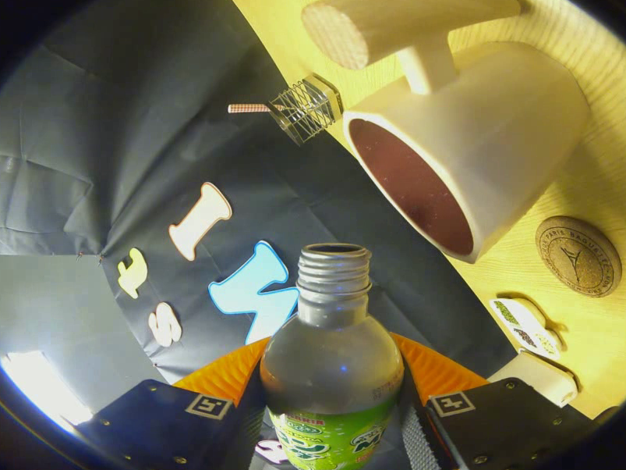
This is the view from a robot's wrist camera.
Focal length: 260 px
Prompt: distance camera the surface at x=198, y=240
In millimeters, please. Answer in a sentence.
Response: The surface at x=198, y=240 is at a depth of 846 millimeters.

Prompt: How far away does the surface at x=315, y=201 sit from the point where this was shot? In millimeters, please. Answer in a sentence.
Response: From the lens, the surface at x=315, y=201 is about 696 millimeters away.

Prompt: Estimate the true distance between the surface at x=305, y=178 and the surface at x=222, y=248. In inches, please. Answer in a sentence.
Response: The surface at x=305, y=178 and the surface at x=222, y=248 are 14.6 inches apart.

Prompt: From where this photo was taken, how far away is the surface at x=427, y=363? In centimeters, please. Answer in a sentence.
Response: The range from the camera to the surface at x=427, y=363 is 9.5 centimeters.

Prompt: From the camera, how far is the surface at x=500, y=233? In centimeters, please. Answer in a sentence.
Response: Looking through the camera, the surface at x=500, y=233 is about 7.5 centimeters away.

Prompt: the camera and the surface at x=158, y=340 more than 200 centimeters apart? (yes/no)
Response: No.

